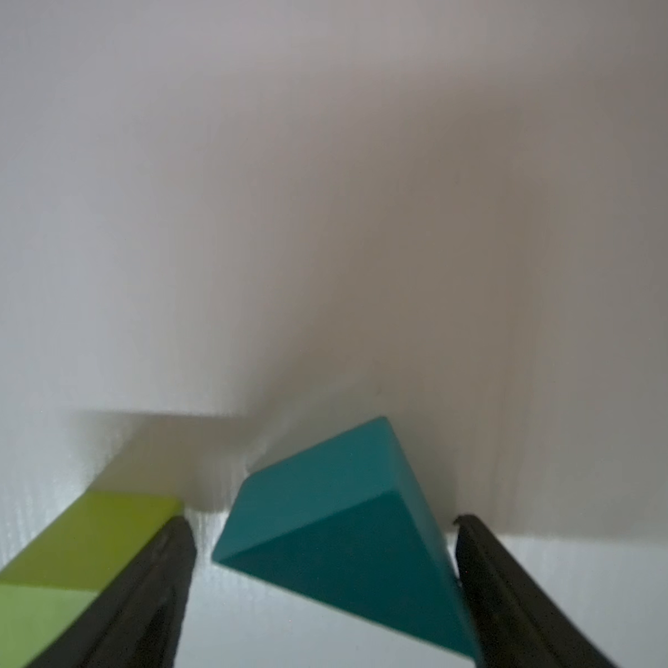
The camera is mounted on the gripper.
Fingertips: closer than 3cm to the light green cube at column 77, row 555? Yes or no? No
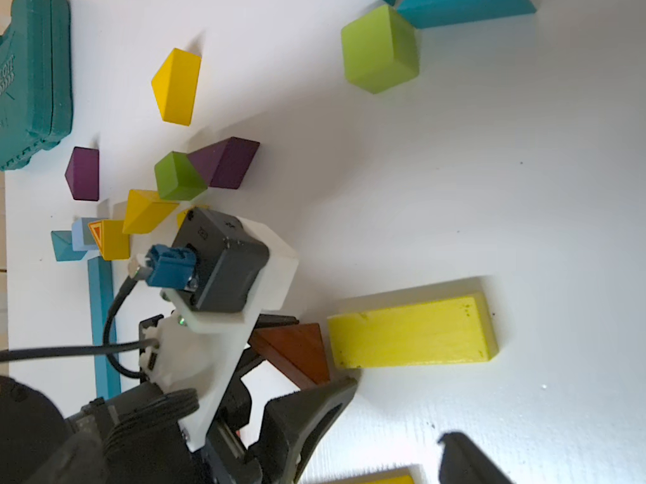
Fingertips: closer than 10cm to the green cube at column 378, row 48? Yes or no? No
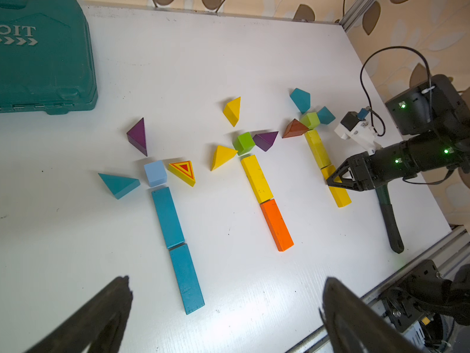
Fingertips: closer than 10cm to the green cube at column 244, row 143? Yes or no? No
